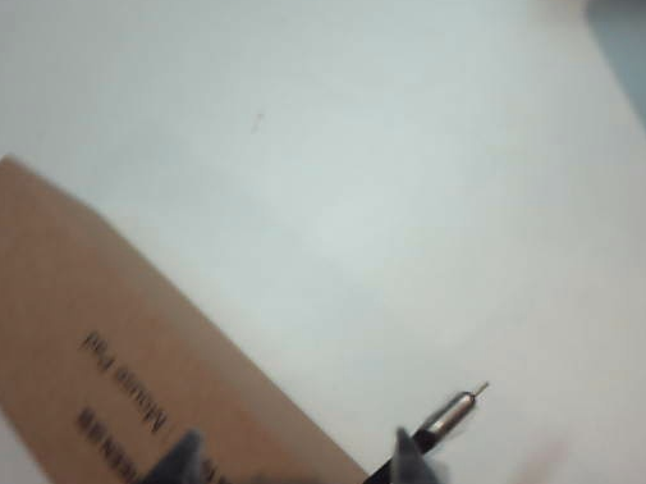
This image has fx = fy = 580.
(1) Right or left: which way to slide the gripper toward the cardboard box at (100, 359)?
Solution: Left.
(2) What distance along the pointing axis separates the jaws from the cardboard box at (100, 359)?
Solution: 10.3 centimetres.
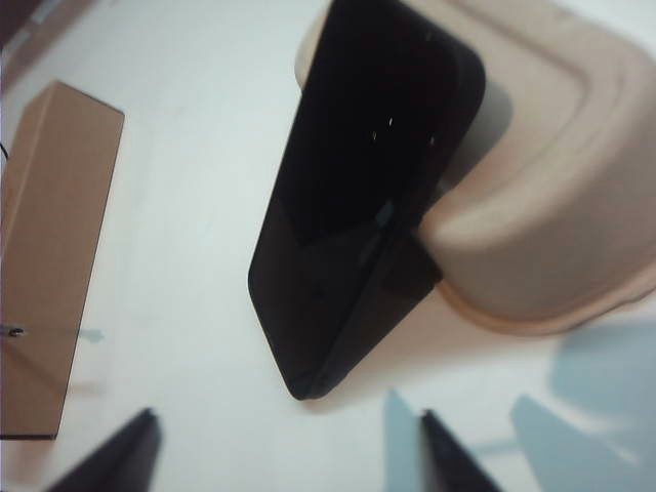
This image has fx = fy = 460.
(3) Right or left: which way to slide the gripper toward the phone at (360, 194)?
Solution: Right.
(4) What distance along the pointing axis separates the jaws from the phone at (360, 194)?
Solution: 8.1 centimetres.
